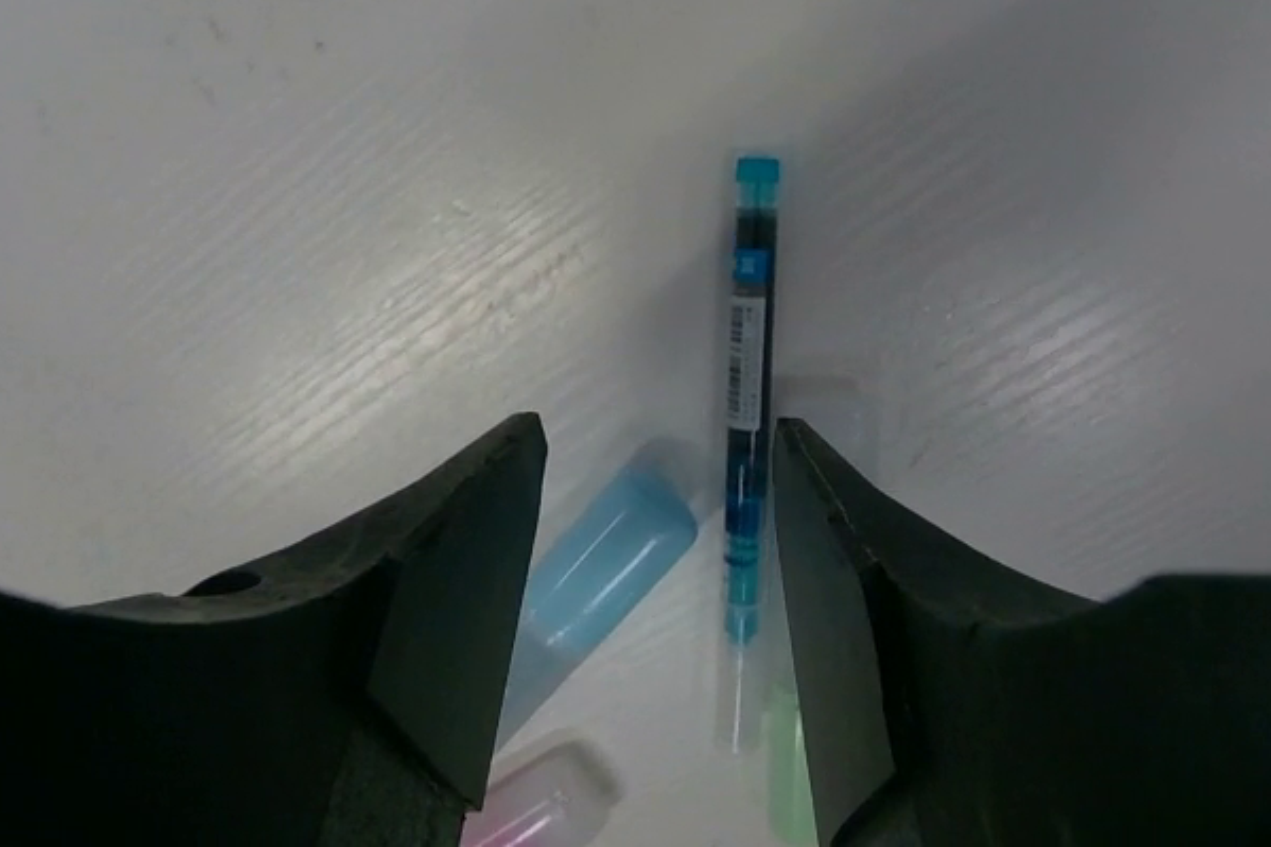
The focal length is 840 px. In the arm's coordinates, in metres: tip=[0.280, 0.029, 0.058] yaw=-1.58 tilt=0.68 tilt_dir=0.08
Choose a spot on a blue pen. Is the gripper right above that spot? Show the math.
Blue pen: at (756, 173)
Going straight down, the gripper lands at: (678, 375)
Error right in the image ≈ 0.018 m
Error up in the image ≈ 0.046 m
Image right, in the arm's axes = (cos(yaw), sin(yaw)) = (cos(-1.58), sin(-1.58)) = (-0.009, -1.000)
Image up, in the arm's axes = (-sin(yaw), cos(yaw)) = (1.000, -0.009)
Move = error right × image right + error up × image up = 0.018 × (-0.009, -1.000) + 0.046 × (1.000, -0.009) = (0.046, -0.018) m
Target = tip + move = (0.280, 0.029) + (0.046, -0.018) = (0.326, 0.011) m
Length of the move = √(0.046² + (-0.018)²) = 0.049 m
Lined up (within 0.02 m)? 0.049 ≥ 0.02, so no
